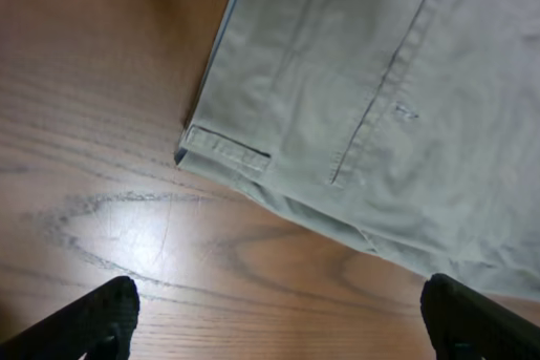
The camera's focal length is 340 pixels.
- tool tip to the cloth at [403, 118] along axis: 15.6cm.
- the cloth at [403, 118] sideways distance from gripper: Right by 8.4cm.
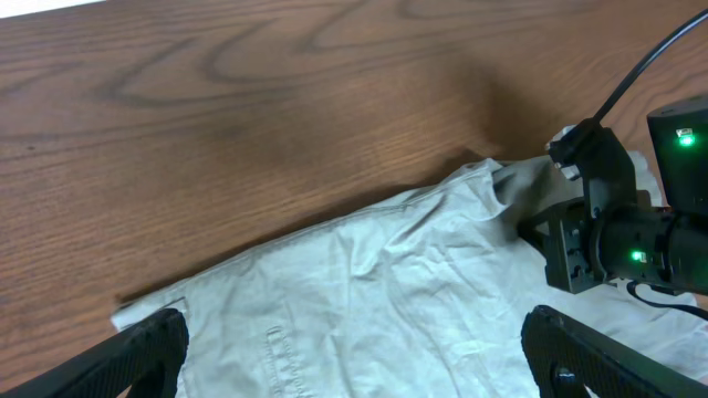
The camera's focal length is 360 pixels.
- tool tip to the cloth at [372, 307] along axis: 17.1cm.
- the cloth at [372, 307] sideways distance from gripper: Right by 1.4cm.
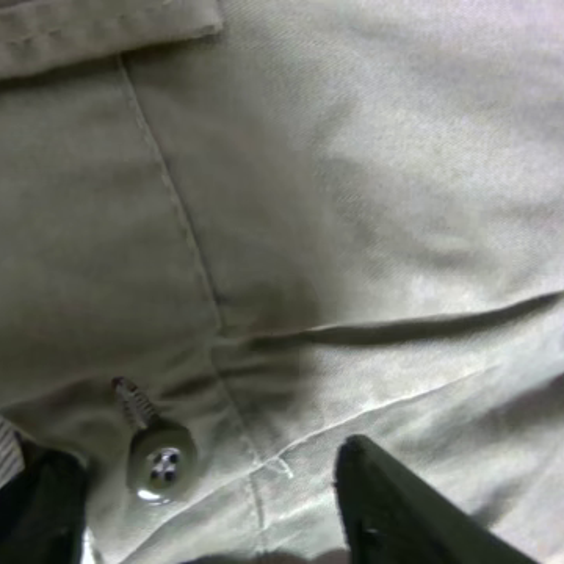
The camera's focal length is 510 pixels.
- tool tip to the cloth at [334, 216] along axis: 3.5cm.
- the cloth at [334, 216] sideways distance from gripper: Right by 2.7cm.
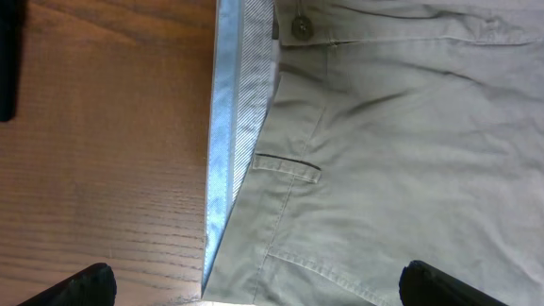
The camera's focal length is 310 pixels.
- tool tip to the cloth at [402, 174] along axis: 12.9cm.
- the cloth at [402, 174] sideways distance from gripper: Right by 10.5cm.
